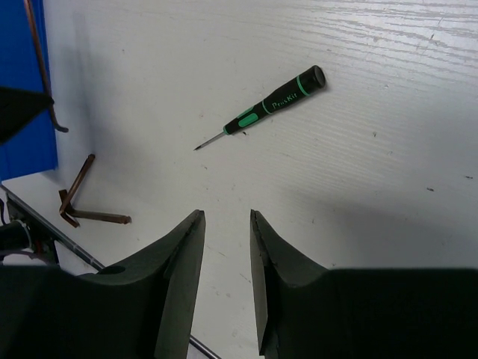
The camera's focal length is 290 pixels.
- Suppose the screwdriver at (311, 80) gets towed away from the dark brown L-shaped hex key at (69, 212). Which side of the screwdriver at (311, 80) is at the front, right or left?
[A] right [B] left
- [A]
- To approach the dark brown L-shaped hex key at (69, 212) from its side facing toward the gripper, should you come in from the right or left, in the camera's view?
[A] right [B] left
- [A]
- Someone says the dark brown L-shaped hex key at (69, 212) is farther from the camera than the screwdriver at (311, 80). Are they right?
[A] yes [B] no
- [A]
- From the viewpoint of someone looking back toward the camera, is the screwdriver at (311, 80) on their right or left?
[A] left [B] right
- [A]
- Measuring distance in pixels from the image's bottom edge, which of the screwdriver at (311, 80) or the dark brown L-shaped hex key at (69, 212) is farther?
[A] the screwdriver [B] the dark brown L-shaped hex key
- [A]
